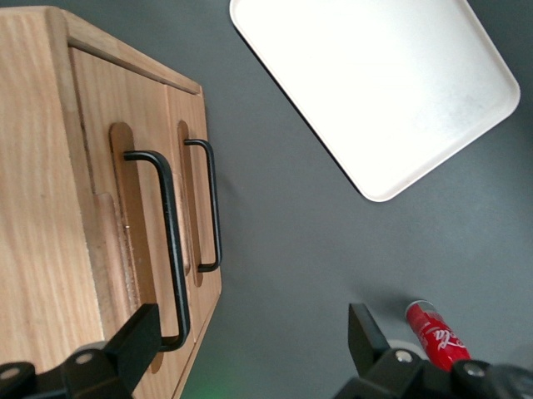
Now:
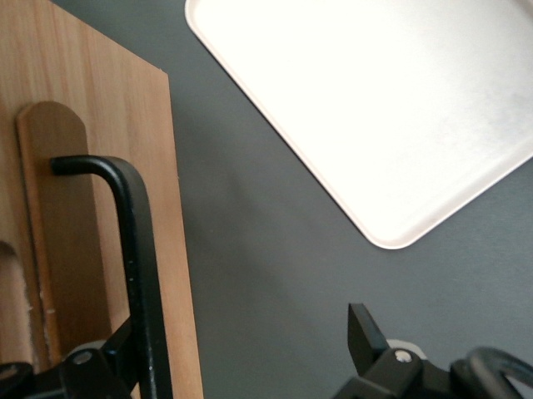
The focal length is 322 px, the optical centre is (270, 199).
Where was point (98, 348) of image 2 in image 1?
on the gripper
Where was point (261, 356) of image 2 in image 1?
[277, 281]
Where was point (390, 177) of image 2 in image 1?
[380, 150]
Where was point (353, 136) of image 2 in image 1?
[356, 119]
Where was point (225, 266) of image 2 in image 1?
[253, 214]
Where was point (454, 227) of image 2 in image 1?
[420, 186]
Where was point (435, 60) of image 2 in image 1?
[418, 66]
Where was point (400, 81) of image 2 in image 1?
[392, 79]
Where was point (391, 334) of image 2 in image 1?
[373, 261]
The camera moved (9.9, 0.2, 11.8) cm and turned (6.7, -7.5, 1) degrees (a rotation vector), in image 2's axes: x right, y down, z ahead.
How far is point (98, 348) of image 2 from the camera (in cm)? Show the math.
In image 1: it moves with the camera, so can't triangulate
Depth ≈ 10.8 cm
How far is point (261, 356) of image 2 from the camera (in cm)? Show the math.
In image 1: (277, 281)
Lens distortion: small
With the camera's turn undone = (277, 281) rotated by (-6.7, 7.5, -1) degrees = (323, 323)
Shift in x = 323 − 261 = 62 px
Pixels from centre = 323 − 270 = 53 px
Depth = (focal length × move right − pixels from centre × move ahead) ÷ shift = (322 × 9.9 − 53 × 11.8) ÷ 62 = (3187.8 − 625.4) ÷ 62 = 2562.4 ÷ 62 = 41.3 cm
